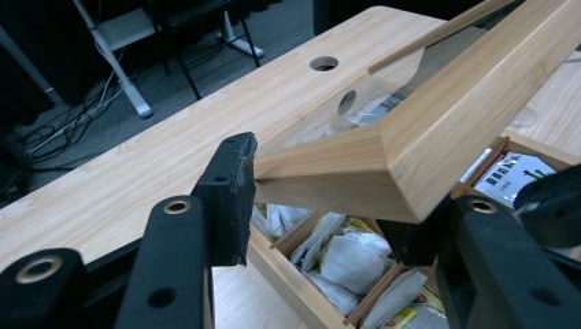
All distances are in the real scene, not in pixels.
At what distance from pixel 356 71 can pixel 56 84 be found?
6.501 feet

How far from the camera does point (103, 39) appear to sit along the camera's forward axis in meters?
1.619

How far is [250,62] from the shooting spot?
76.01 inches

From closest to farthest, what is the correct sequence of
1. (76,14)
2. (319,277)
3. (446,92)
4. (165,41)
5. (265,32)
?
(446,92), (319,277), (76,14), (165,41), (265,32)

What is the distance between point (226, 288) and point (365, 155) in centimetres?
24.3

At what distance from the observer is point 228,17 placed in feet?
6.857

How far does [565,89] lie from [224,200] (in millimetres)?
510

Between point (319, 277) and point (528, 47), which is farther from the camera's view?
point (319, 277)

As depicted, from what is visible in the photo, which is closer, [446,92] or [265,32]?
[446,92]

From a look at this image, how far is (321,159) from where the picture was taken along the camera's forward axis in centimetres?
8.9

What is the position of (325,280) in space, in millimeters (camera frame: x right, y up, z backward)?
(26, -85, -218)

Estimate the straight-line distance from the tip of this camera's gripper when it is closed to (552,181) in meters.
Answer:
0.099

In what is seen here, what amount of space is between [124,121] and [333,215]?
68.26 inches

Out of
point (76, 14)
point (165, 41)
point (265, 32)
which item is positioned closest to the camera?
point (76, 14)

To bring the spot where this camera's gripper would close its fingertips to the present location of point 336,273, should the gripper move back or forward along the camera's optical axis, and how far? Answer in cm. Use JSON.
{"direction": "forward", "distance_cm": 10.7}

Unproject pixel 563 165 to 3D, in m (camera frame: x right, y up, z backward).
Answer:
(0.213, 0.000, -0.230)

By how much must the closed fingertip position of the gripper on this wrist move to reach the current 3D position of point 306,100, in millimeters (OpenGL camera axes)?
(19, 92, -344)

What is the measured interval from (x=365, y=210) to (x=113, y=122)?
1.887m

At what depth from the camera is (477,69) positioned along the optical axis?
7.8 centimetres

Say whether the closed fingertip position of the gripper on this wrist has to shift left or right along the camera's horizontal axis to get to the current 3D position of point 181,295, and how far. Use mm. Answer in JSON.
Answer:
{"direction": "left", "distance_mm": 24}

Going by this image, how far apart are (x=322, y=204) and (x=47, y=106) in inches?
92.06

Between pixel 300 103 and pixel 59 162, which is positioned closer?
pixel 300 103

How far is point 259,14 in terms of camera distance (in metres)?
2.493

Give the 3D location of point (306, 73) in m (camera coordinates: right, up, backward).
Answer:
(0.026, 0.154, -0.503)

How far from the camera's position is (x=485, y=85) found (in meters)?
0.073

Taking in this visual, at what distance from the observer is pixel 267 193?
0.139m

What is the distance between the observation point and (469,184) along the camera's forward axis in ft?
0.763
